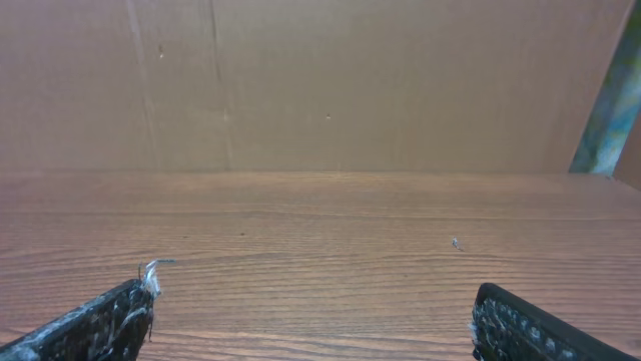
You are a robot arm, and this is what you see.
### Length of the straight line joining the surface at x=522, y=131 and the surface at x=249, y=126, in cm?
The distance is about 50.8 centimeters.

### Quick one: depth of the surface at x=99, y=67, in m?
The surface at x=99, y=67 sits about 0.574 meters away.

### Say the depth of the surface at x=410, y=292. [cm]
It's 34.8 centimeters away.

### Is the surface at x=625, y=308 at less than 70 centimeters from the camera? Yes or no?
Yes

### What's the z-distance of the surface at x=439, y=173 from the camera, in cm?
I'd say 62.8 centimeters.

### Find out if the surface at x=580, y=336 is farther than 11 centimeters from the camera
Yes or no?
No

